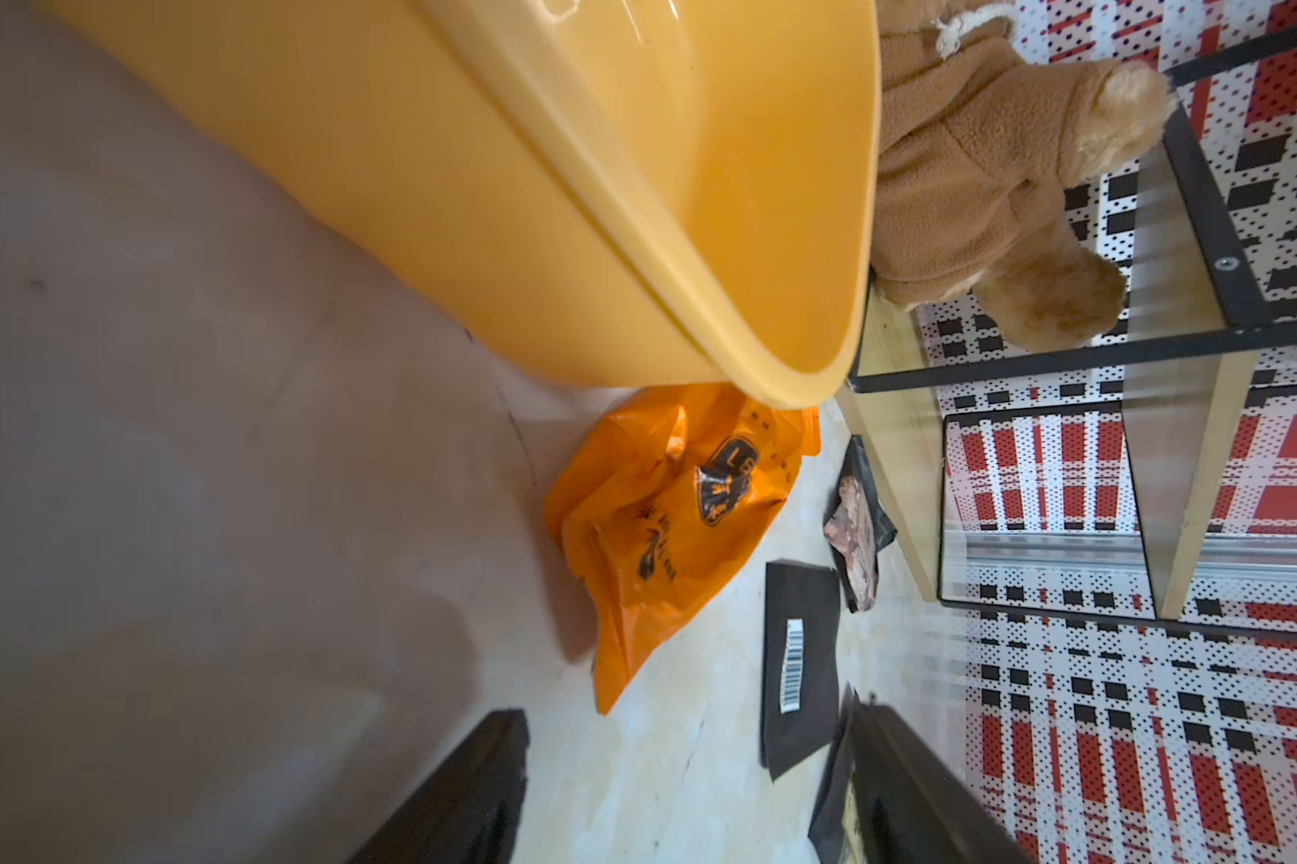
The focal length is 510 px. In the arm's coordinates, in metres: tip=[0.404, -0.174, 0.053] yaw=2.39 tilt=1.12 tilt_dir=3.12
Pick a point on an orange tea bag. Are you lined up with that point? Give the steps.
Orange tea bag: at (677, 517)
Where the gripper would land if lowered vertically: (543, 699)
Offset right in the image ≈ 0.030 m
Offset up in the image ≈ 0.039 m
Image right, in the arm's axes = (cos(yaw), sin(yaw)) = (cos(2.39), sin(2.39)) = (-0.731, 0.683)
Image up, in the arm's axes = (-sin(yaw), cos(yaw)) = (-0.683, -0.731)
Move = offset right × image right + offset up × image up = 0.030 × (-0.731, 0.683) + 0.039 × (-0.683, -0.731) = (-0.049, -0.008) m
New position = tip + move = (0.404, -0.174) + (-0.049, -0.008) = (0.355, -0.182) m
Distance to move = √((-0.049)² + (-0.008)²) = 0.050 m
Lined up (within 0.02 m)? 0.050 ≥ 0.02, so no
